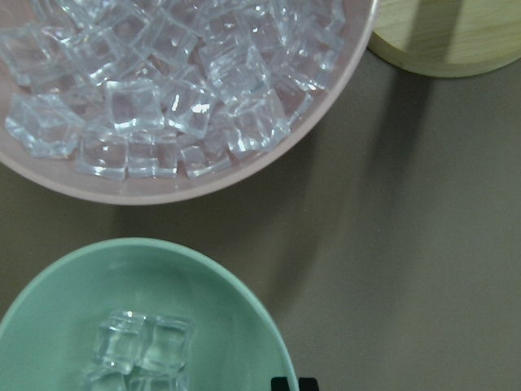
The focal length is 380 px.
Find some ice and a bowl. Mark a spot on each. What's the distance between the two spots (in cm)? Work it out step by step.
Ice: pixel (47, 128), depth ≈ 17.9 cm
Bowl: pixel (151, 276), depth ≈ 18.6 cm
Difference across the image ≈ 8.6 cm
Depth difference = 18.6 - 17.9 = 0.7 cm
Total distance = sqrt(difference across the image^2 + depth difference^2) = sqrt(8.6^2 + 0.7^2) = 8.6 cm
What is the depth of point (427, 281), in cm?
24.3
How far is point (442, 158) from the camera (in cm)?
23.9
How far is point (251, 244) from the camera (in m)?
0.251
